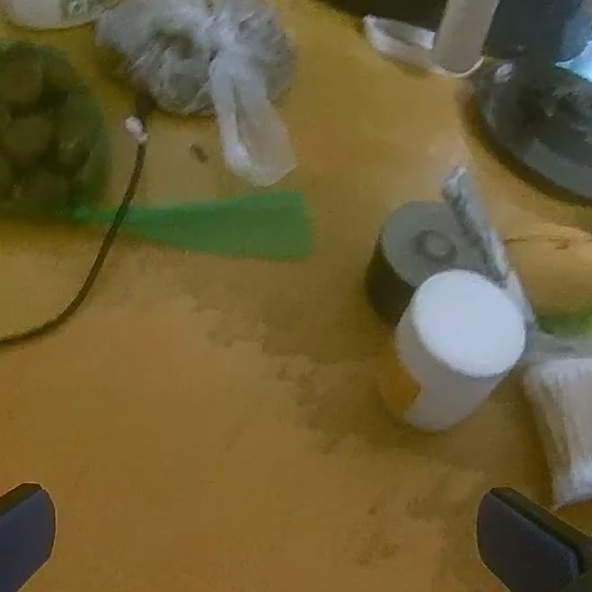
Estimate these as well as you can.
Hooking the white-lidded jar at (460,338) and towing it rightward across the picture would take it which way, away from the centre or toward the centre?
away from the centre
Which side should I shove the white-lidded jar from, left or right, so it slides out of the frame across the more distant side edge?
right
